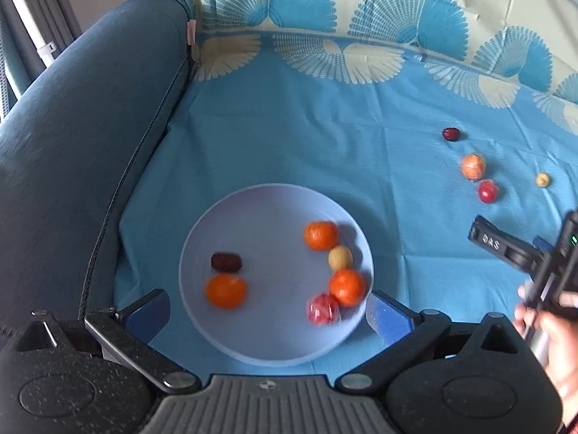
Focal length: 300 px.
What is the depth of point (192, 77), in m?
0.518
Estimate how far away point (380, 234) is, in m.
0.334
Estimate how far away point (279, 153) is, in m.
0.403
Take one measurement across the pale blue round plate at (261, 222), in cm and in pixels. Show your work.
Actual span ≈ 19.4 cm
Edges: (179, 275), (373, 275)
Span in pixels = 373 − 179 = 194 px
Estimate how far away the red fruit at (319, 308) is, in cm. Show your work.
Actual span ≈ 3.0 cm
Edges: (306, 311), (338, 306)
Span in pixels = √((338 − 306)² + (311 − 306)²) = 32 px
Distance = focal length × actual span ÷ span in pixels = 300 × 3.0 ÷ 32 = 28.1 cm
